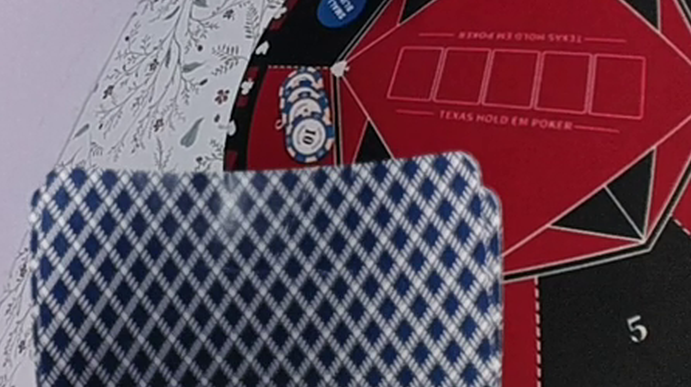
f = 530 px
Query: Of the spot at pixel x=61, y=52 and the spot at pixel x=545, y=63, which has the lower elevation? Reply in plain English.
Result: The spot at pixel x=545, y=63 is lower.
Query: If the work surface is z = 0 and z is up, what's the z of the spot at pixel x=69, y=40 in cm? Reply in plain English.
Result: Its height is 5.9 cm.
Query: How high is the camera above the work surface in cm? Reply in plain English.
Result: The camera is at 31.5 cm.
